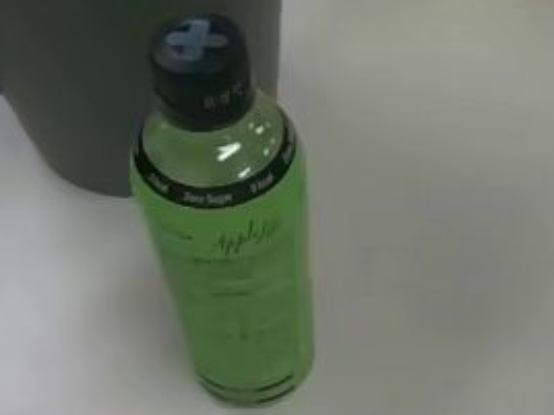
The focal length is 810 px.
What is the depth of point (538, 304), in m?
0.432
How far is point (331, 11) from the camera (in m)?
0.562
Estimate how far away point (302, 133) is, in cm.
50.0
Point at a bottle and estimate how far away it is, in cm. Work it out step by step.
Position in the image: (222, 186)
Edges: (151, 235), (304, 184)
Apparent size = sqrt((304 - 151)**2 + (235 - 184)**2) = 161 px
Physical size ~ 5.7 cm
Distance = focal length * physical size / apparent size = 810 * 5.7 / 161 = 28.7 cm
